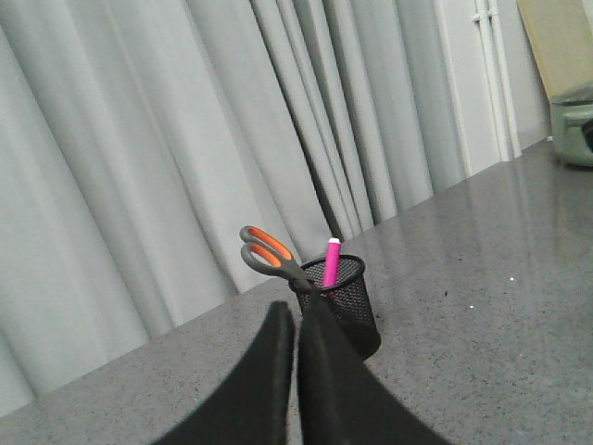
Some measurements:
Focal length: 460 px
> Is pixel (x=218, y=375) more in the foreground than pixel (x=243, y=40)? Answer in JSON.
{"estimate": true}
> depth of pixel (x=310, y=259)
I need it in centimeters. Answer in JSON.
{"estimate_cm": 87.9}
> From the camera's point of view, is pixel (x=383, y=363) or pixel (x=119, y=329) farther away? Answer in JSON.
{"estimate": "pixel (x=119, y=329)"}
> Not the pixel distance, the real one: how far is pixel (x=383, y=363) from pixel (x=243, y=40)? I need it in centimeters. Answer in JSON.
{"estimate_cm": 55.5}
> Distance of pixel (x=561, y=60) from the lens? I need it in centimeters. Answer in JSON.
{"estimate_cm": 116.1}
> If I'm looking through this camera, how far away is pixel (x=139, y=373)? I need it in centimeters. Answer in JSON.
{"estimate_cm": 59.8}
